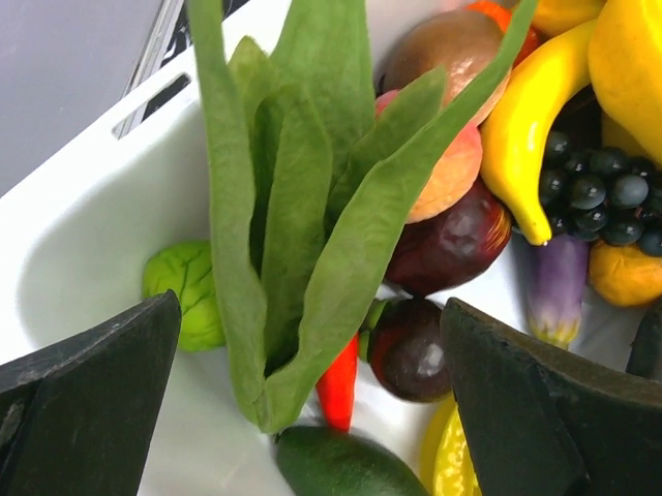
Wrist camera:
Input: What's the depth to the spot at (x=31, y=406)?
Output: 73 millimeters.
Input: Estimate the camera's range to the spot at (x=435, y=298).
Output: 299 millimeters.
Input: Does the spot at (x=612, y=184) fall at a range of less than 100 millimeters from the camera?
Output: Nope.
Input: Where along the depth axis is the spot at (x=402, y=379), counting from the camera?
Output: 258 millimeters.
